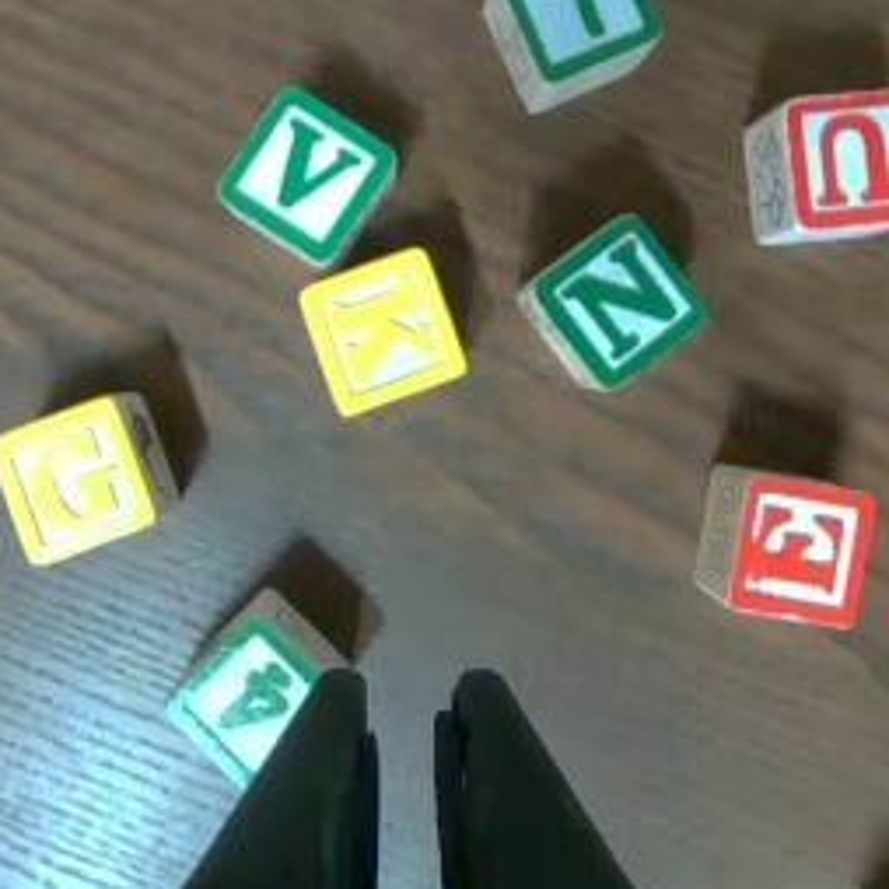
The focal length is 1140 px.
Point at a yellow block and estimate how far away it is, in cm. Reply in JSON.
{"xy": [376, 313], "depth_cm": 25.1}
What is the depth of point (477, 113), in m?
0.283
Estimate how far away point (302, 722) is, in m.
0.083
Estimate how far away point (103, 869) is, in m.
0.278
